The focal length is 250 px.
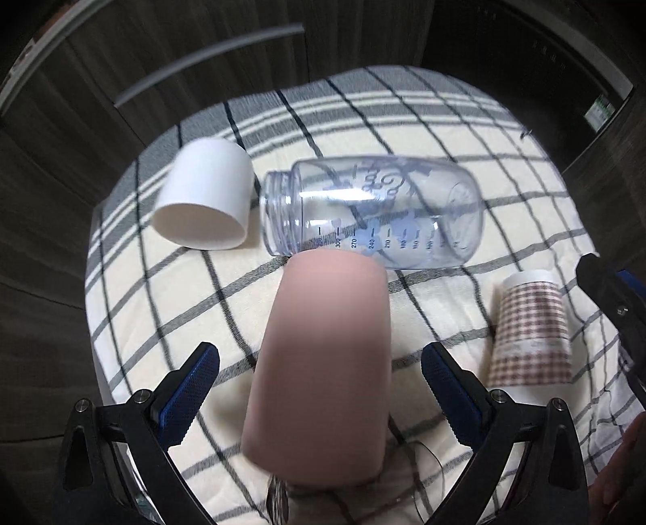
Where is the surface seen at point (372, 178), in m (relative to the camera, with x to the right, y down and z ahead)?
(0.026, -0.049, 0.119)

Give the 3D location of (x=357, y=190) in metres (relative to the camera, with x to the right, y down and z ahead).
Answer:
(0.018, -0.042, 0.119)

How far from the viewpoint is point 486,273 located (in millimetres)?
168

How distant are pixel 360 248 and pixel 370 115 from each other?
178 millimetres

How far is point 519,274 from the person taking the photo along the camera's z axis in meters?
0.131

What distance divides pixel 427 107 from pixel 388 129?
76mm

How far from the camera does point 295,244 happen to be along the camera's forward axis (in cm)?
13.0

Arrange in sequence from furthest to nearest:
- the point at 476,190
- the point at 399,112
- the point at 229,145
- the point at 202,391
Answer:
1. the point at 399,112
2. the point at 229,145
3. the point at 476,190
4. the point at 202,391

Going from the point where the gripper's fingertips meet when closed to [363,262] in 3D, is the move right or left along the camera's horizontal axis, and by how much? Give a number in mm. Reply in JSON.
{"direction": "right", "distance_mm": 21}

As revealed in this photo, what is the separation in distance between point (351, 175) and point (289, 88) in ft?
0.694

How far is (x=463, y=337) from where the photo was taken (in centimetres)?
15.5

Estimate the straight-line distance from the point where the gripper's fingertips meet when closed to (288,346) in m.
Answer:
0.033

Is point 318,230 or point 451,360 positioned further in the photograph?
point 318,230

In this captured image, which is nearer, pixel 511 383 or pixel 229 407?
pixel 511 383

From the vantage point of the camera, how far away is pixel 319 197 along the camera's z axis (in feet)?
0.396

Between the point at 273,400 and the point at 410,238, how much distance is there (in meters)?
0.101

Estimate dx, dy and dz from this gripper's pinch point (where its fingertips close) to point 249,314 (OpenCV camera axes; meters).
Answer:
(-0.049, -0.006, 0.036)

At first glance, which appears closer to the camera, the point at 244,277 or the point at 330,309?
the point at 330,309

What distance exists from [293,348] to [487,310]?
0.153 meters

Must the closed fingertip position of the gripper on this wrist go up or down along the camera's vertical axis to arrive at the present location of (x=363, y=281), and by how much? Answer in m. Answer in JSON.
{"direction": "up", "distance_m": 0.031}

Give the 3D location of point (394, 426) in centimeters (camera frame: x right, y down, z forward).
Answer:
(5.1, 10.5, 14.2)

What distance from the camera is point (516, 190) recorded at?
187mm

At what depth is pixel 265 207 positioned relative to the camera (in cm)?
12.7

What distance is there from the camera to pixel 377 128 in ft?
0.685

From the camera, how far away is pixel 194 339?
162 mm

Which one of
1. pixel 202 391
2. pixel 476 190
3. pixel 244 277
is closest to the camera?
pixel 202 391

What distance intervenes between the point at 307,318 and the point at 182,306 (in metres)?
0.120
